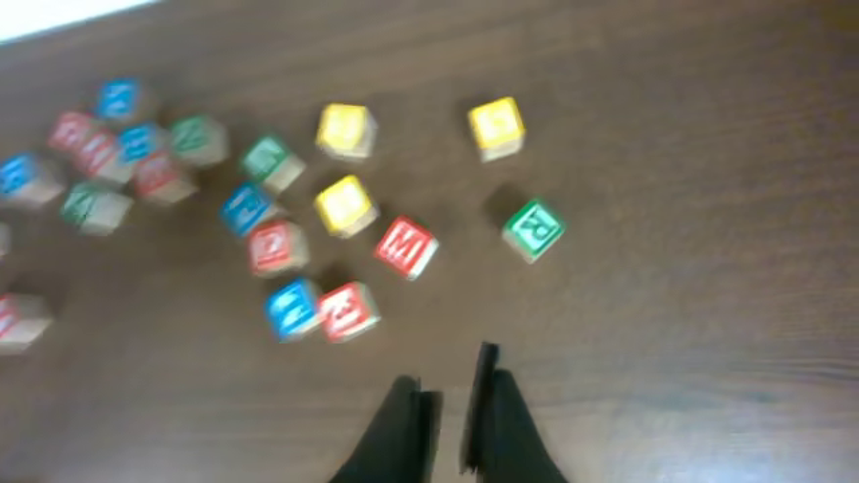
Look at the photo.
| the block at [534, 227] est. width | 3.5 cm |
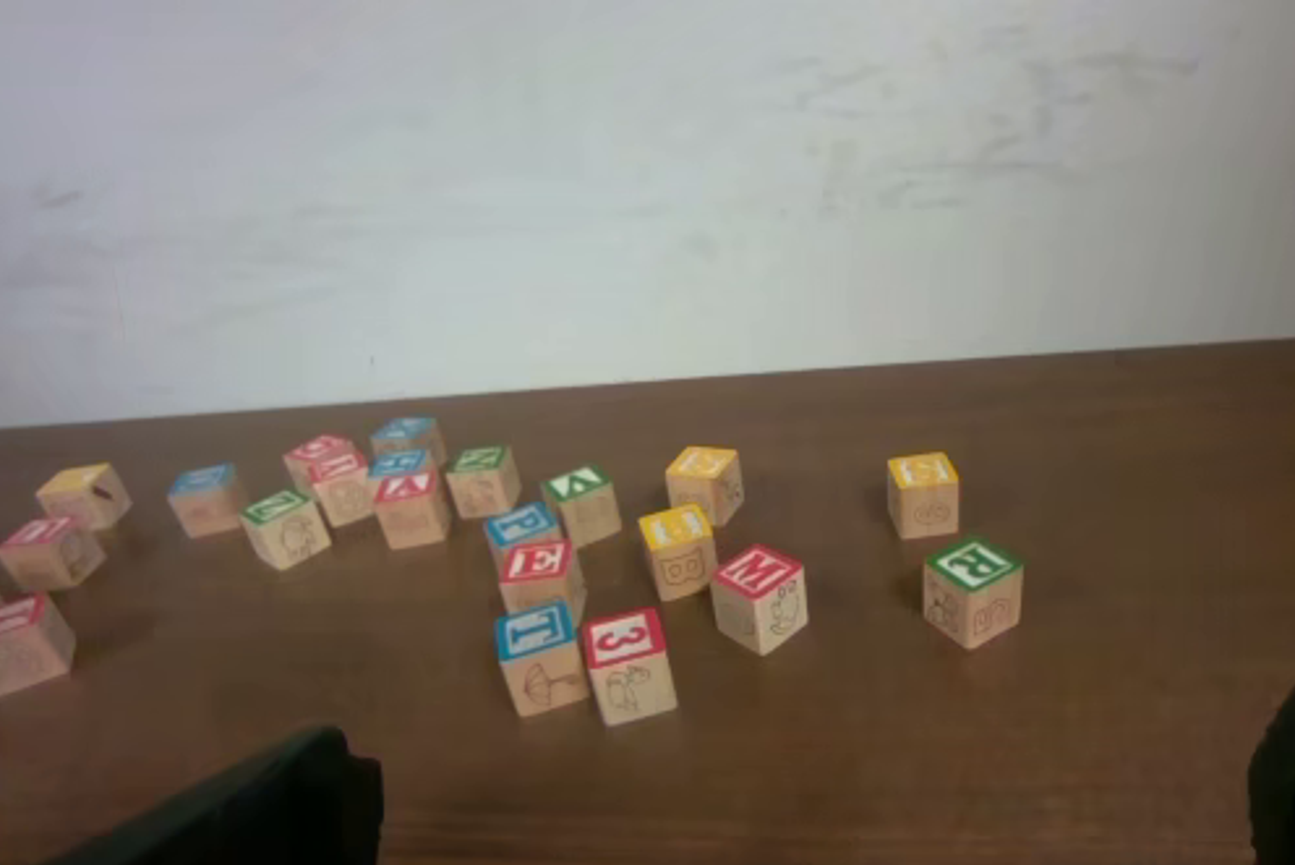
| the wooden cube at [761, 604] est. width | 4.1 cm |
